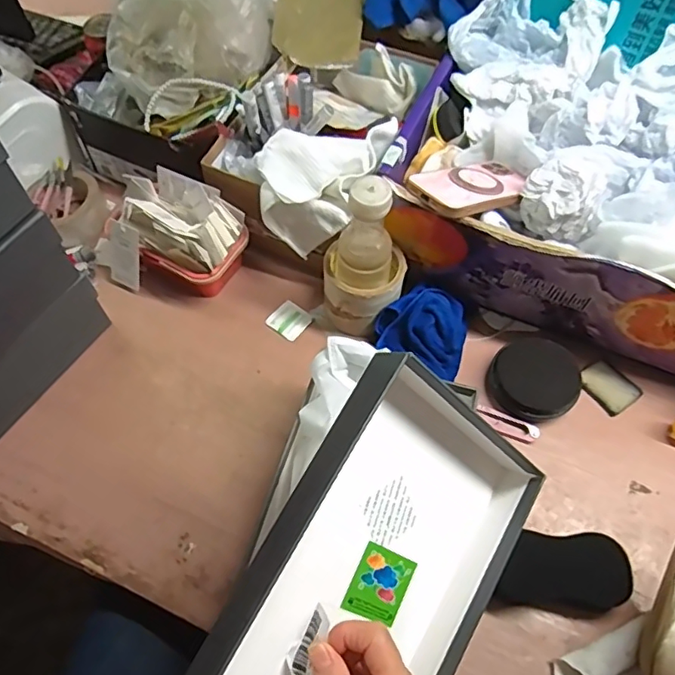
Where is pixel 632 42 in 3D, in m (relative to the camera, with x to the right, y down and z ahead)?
(0.323, -0.322, 0.644)

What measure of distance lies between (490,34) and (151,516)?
0.666 metres

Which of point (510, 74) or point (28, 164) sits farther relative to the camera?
point (28, 164)

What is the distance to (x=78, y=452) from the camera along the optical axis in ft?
1.855

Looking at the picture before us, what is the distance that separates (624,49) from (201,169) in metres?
0.493

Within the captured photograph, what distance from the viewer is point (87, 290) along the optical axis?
588 mm

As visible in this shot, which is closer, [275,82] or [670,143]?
[670,143]

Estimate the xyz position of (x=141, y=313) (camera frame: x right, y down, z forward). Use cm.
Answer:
(-24.4, -2.8, 66.6)

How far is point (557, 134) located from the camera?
59.5 cm

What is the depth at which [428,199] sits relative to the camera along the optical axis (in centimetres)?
55.0

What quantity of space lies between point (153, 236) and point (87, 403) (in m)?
0.206

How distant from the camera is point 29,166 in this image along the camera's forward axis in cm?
70.3

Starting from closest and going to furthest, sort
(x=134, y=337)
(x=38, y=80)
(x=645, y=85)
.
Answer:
(x=645, y=85) → (x=134, y=337) → (x=38, y=80)

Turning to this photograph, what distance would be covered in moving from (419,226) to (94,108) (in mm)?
451

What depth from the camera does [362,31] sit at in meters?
0.770

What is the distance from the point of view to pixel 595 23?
2.070ft

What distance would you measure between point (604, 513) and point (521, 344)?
0.189 m

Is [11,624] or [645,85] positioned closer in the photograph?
[645,85]

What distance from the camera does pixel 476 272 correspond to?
0.618 m

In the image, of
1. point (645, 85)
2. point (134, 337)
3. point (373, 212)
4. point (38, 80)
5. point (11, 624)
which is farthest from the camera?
point (11, 624)

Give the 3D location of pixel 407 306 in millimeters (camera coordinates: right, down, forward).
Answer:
(76, -33, 609)

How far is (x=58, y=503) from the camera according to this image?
53.3cm
